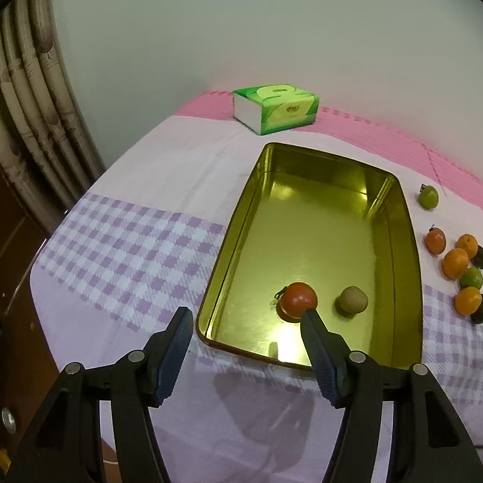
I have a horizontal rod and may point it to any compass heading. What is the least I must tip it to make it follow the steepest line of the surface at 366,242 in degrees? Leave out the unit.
0
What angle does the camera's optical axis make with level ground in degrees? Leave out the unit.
56
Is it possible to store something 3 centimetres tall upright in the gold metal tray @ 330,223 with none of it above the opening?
yes
